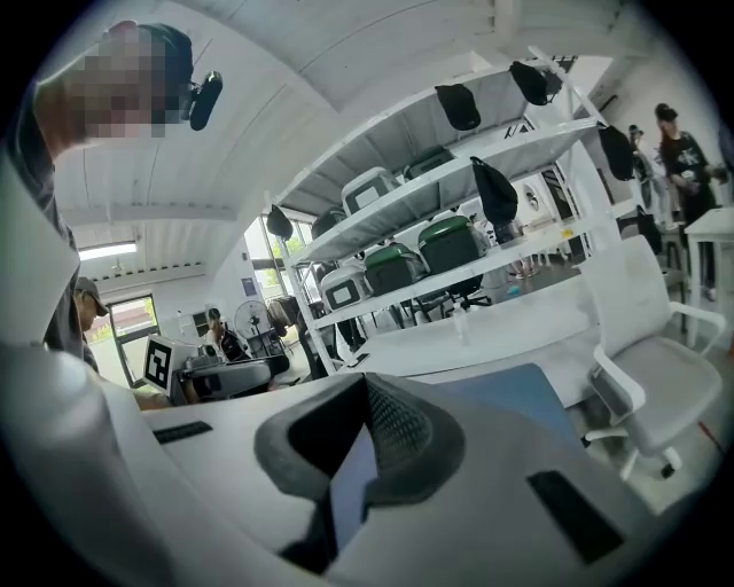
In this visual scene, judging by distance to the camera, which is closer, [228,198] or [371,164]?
[371,164]

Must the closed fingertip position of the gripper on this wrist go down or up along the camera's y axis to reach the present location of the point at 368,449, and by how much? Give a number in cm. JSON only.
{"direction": "down", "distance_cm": 42.3}

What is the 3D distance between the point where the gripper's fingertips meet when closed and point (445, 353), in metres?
0.843

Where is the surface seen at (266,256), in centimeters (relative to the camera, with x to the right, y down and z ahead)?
(-302.0, -100.4, 469.1)

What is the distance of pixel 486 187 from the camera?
1.679 feet

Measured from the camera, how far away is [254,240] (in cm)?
441.9

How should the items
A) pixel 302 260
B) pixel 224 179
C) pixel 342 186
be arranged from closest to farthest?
1. pixel 302 260
2. pixel 342 186
3. pixel 224 179

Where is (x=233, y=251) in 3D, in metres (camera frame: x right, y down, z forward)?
(-3.381, -0.962, 3.665)

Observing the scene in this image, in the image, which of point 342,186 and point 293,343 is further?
point 293,343

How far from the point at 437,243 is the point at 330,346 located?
4.290 feet

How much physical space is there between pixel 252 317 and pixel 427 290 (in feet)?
12.074

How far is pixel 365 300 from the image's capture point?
3.234ft

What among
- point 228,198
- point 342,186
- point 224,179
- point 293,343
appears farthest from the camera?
point 293,343

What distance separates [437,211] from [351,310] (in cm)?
93.6

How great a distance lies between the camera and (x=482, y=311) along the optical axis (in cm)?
110.8

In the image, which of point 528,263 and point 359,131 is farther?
point 528,263

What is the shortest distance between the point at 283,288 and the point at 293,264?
4.362 m

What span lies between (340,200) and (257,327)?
3171 millimetres

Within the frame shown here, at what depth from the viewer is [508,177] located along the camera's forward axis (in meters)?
0.869

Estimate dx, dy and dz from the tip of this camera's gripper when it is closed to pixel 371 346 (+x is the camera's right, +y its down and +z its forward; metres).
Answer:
(0.029, 0.388, 1.197)

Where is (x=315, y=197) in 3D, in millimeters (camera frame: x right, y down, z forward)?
(-390, -691, 1181)

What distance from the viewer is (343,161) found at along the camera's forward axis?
36.19 inches

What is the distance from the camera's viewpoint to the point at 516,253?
21.54 inches

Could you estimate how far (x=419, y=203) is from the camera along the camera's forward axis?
94.9cm

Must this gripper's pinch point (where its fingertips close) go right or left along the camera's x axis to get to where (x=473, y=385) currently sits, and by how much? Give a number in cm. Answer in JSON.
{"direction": "right", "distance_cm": 36.8}

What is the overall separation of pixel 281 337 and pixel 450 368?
404.9 centimetres

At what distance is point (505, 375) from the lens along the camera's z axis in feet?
1.513
